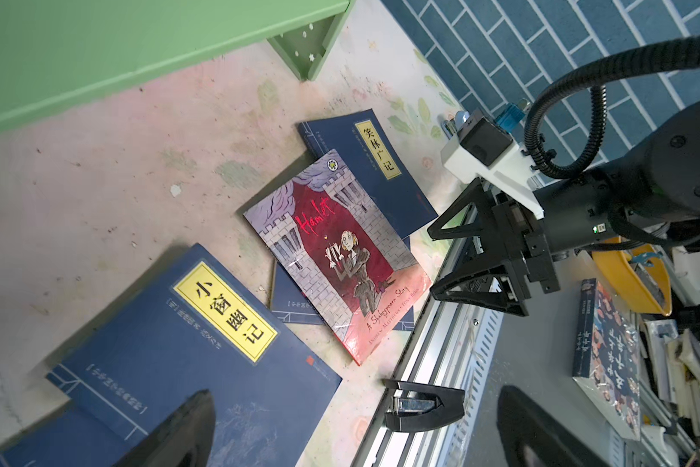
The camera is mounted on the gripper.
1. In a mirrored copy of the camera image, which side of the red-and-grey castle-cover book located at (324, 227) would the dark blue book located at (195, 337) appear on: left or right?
Right
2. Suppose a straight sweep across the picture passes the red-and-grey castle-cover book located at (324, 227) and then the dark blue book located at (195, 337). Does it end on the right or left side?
Left
